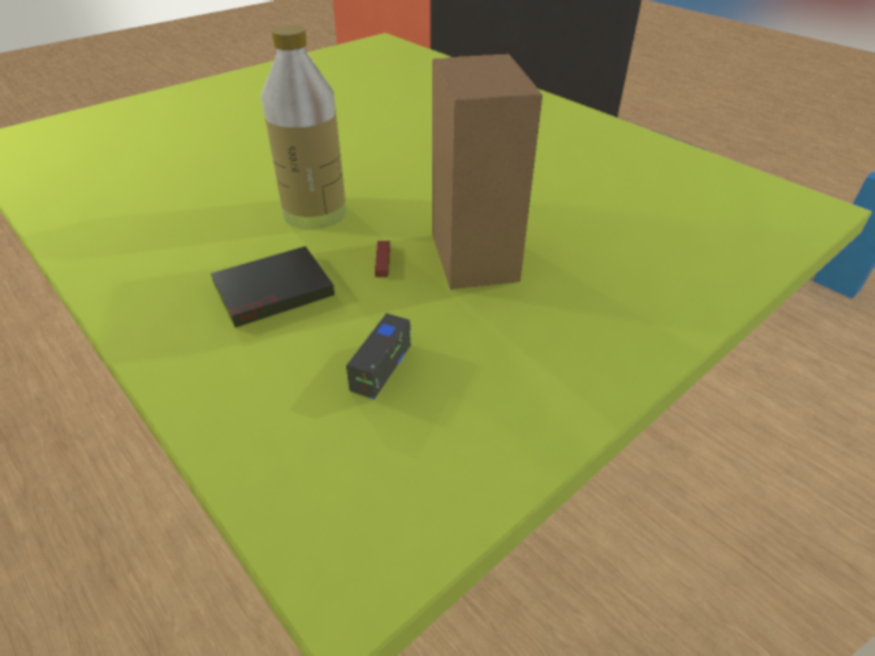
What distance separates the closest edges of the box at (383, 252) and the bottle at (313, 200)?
about 65 millimetres

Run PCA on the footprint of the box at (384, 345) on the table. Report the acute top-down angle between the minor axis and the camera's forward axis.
about 67 degrees

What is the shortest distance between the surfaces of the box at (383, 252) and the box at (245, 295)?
about 43 millimetres

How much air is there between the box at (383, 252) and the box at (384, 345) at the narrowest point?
about 86 millimetres

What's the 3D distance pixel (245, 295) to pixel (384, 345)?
about 151 millimetres

